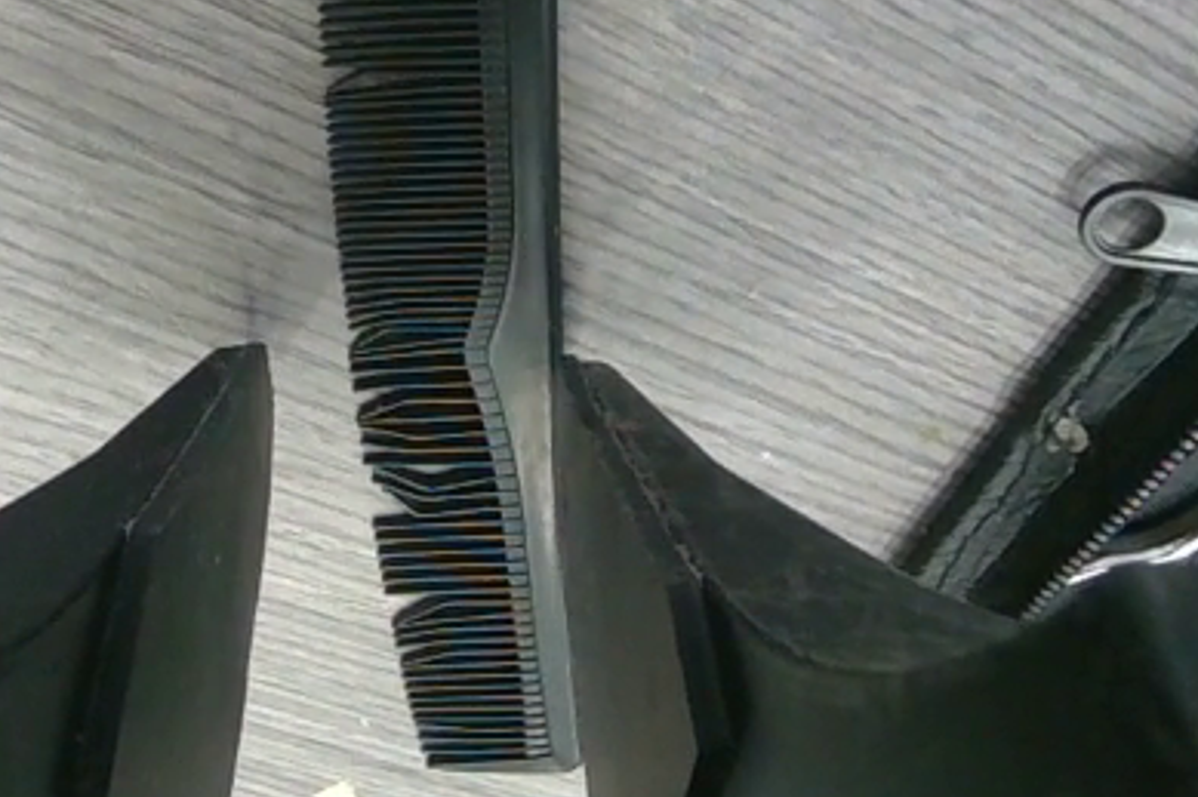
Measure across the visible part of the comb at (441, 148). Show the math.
True span ≈ 2.4 cm
Opposite edges: (326, 151), (554, 146)
Span in pixels = √((554 - 326)² + (151 - 146)²) = 228 px
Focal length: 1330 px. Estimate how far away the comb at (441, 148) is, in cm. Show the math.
Distance = focal length × true span / span in pixels = 1330 × 2.4 / 228 = 14.0 cm
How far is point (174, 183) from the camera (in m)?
0.142
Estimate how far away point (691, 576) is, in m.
0.082
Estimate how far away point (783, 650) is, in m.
0.064
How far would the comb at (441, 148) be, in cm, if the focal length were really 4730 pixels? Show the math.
Distance = focal length × true span / span in pixels = 4730 × 2.4 / 228 = 49.8 cm
